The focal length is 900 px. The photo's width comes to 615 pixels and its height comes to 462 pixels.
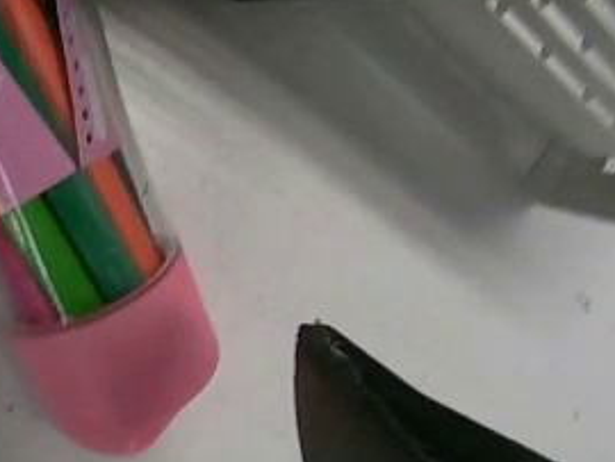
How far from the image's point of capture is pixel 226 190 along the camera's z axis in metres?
0.225

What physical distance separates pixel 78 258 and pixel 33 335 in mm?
20

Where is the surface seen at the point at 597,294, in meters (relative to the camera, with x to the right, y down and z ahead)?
(0.086, 0.019, 0.293)

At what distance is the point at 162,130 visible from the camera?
0.213 m

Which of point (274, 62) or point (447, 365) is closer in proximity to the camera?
point (274, 62)

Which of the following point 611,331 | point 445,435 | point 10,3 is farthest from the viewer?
point 611,331

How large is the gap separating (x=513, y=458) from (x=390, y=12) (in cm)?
16.3

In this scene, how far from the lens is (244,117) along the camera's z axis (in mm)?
223

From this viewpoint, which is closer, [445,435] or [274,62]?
[445,435]

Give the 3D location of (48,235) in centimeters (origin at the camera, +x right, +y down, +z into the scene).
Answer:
(-4.9, 0.1, 16.5)

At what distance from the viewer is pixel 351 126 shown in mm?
238

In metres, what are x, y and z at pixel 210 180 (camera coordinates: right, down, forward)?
(-0.024, -0.012, 0.222)

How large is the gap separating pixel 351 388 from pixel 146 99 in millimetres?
118

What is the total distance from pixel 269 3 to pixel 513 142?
0.278 ft

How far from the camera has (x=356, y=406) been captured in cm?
10.8

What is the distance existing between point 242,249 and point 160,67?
5.1 centimetres

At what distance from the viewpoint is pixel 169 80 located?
211 mm

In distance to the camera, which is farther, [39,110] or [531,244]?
[531,244]

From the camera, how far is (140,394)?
7.12 inches

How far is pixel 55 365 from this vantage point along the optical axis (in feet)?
0.578

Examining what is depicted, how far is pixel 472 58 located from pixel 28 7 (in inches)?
4.99

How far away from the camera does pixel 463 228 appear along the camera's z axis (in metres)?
0.263

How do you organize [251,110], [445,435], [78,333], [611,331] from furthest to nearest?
[611,331] > [251,110] > [78,333] > [445,435]
